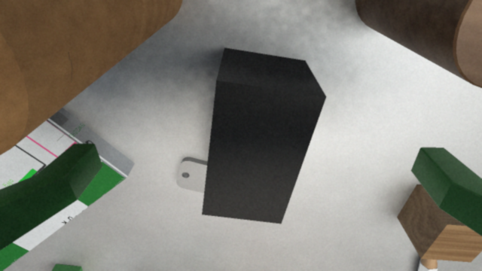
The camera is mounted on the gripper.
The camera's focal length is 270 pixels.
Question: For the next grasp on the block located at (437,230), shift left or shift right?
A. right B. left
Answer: A. right

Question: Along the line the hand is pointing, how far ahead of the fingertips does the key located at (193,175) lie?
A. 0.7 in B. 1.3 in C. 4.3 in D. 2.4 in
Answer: B. 1.3 in

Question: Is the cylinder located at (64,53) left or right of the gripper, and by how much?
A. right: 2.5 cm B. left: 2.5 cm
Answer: B. left: 2.5 cm

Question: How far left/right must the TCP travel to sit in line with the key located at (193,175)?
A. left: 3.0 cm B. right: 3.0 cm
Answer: A. left: 3.0 cm

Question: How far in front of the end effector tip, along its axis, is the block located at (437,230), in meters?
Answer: 0.015 m.

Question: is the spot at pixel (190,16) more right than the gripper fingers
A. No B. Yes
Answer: A. No

